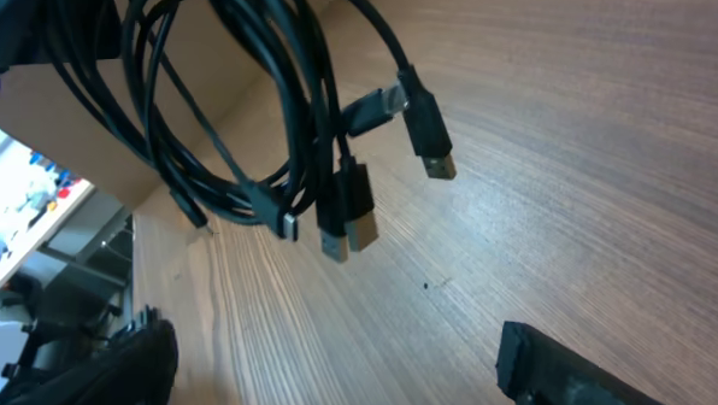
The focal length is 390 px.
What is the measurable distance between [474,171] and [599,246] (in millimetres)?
136

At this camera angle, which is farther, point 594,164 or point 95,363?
point 594,164

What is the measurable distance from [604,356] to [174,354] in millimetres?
268

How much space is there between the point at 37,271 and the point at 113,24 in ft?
9.08

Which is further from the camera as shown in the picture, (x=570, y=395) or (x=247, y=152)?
(x=247, y=152)

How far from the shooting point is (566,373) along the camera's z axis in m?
0.07

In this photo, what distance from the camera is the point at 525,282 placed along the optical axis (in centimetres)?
31.0

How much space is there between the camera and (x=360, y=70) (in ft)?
2.12

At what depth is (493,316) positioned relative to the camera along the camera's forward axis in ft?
1.01

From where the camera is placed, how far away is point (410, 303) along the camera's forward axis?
356mm

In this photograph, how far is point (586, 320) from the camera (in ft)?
0.90

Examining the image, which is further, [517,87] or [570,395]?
[517,87]

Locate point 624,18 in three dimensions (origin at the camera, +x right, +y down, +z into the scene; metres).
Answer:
(0.265, -0.184, 0.395)

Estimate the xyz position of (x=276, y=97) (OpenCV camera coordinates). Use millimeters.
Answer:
(-169, -215, 788)

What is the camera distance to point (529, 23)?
471 millimetres

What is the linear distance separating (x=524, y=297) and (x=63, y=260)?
2723 mm

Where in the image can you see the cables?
(312,109)

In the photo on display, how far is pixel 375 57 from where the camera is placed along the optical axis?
2.093ft
